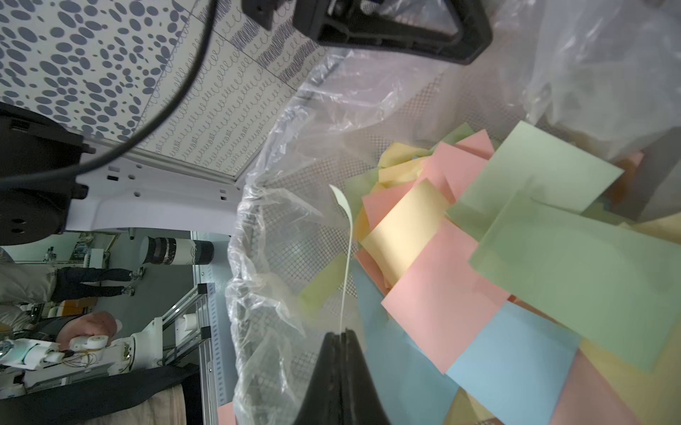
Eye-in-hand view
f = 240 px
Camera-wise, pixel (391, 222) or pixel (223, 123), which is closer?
pixel (391, 222)

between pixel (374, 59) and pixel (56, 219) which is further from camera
pixel (56, 219)

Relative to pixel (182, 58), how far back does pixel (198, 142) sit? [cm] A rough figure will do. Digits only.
16

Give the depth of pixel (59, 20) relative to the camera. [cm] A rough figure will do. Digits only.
35

